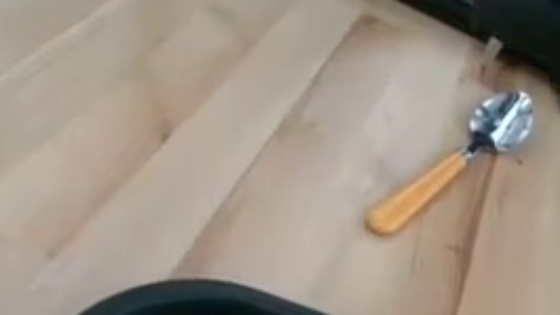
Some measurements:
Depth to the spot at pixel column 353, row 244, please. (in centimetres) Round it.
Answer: 38 centimetres.
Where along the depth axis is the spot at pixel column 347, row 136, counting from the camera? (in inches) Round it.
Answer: 18 inches.
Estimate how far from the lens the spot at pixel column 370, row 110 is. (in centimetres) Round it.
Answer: 47 centimetres.
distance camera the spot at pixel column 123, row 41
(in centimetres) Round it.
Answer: 46 centimetres.
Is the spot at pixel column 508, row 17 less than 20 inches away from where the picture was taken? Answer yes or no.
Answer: Yes.
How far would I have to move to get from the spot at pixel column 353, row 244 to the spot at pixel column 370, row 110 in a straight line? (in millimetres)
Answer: 125 millimetres.
